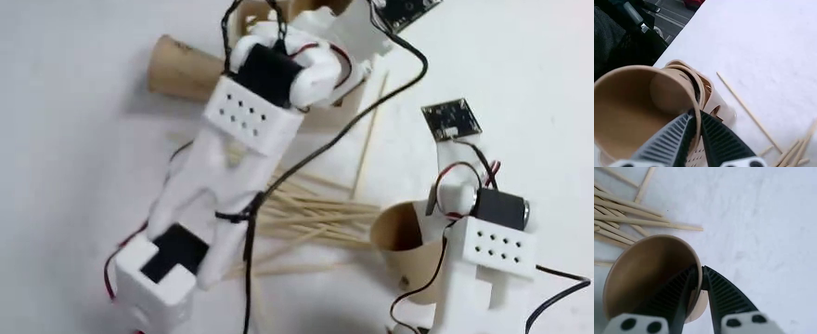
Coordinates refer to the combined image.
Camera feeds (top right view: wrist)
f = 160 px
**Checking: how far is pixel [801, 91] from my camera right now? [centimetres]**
26.1 centimetres.

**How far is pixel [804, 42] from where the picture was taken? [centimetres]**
27.8 centimetres.

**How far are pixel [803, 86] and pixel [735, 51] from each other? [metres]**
0.127 metres.

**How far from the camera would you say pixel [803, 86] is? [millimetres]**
262 millimetres.

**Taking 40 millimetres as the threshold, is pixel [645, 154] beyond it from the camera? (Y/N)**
Y.

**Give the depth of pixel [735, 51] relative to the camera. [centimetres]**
30.4 centimetres.

